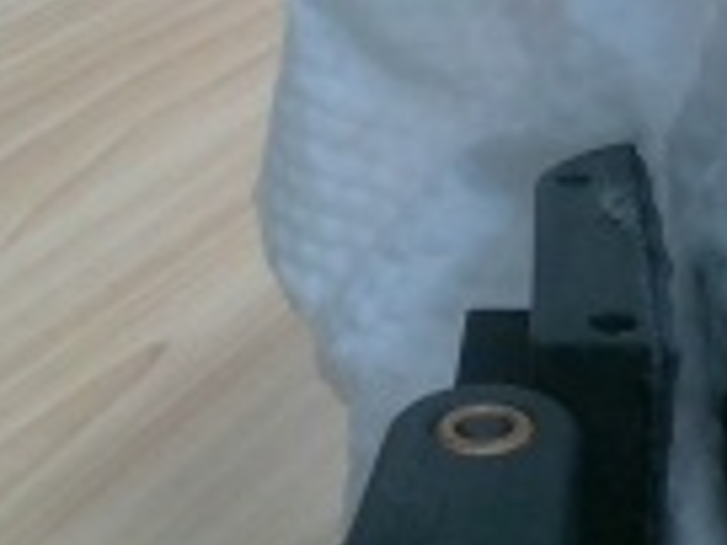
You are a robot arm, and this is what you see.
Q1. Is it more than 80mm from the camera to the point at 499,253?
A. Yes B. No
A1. A

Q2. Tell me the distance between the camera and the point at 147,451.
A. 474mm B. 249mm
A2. B

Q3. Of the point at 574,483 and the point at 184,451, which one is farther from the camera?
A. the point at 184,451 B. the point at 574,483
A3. A

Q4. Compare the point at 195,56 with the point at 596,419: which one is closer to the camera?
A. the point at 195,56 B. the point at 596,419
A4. B

